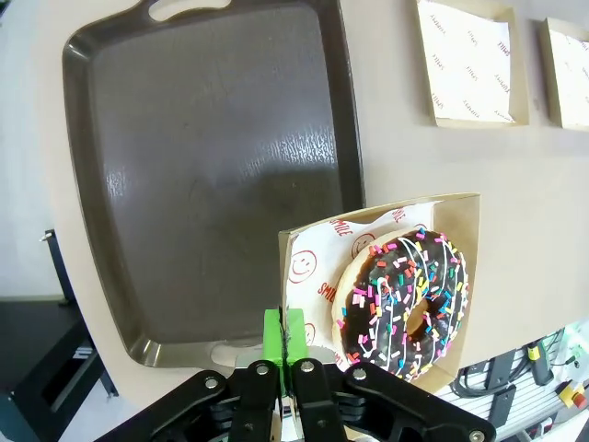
Tell me the distance from the camera to pixel (193, 236). (Unit: cm) Answer in a sentence.
Answer: The camera is 33.6 centimeters from pixel (193, 236).
Straight-line distance, pixel (272, 427) to pixel (351, 373) in cm? Tell me briefly.
Answer: Just about 3.2 centimeters.
What's the front-to-back distance from pixel (475, 246) to pixel (102, 327), relative to the camera in cm? Tell me briefly.
Answer: Something like 18.6 centimeters.
